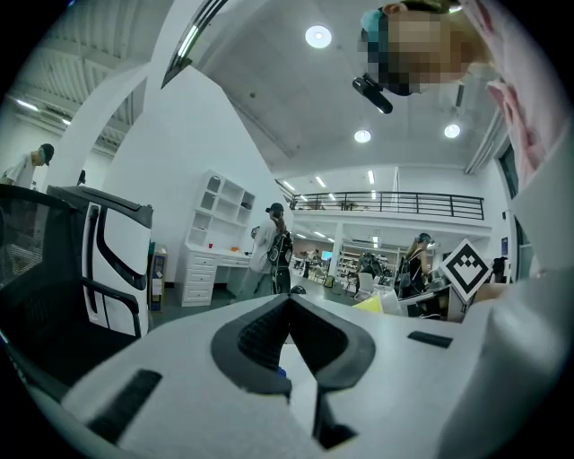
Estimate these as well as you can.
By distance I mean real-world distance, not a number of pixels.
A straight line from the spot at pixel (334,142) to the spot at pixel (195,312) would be 7.10 metres long.
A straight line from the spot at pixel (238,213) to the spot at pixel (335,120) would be 5.09 metres long.
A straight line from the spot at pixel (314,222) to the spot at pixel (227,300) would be 4.41 metres long.
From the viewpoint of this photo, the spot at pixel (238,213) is 2.25 metres away.
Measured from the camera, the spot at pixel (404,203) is 3.99 metres away.
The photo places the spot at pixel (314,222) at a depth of 5.50 metres.
